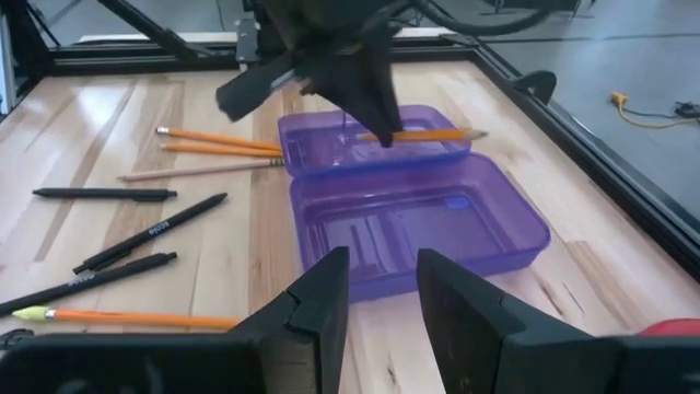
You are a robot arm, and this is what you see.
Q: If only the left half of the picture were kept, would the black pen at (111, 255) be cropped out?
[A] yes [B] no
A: B
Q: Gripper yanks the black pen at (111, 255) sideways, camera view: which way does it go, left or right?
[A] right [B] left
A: A
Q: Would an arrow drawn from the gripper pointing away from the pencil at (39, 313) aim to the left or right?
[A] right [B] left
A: A
